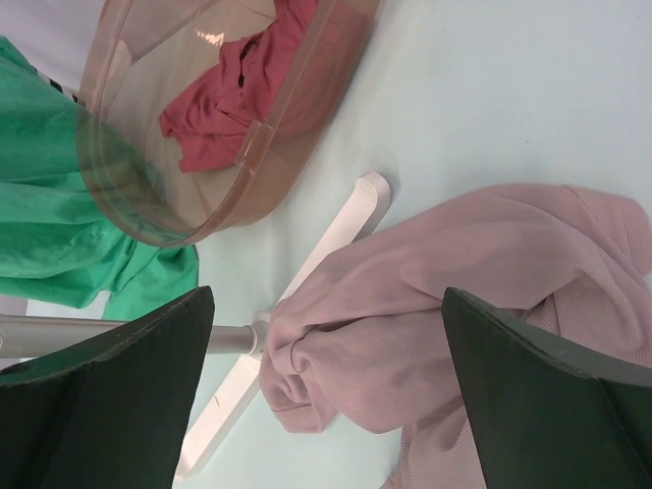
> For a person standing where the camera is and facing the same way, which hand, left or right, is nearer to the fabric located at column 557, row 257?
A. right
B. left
A
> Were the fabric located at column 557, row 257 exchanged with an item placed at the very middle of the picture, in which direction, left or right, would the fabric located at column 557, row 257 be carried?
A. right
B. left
B
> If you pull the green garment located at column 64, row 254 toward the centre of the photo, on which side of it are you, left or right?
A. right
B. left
A
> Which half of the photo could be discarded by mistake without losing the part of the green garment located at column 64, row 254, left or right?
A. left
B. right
B
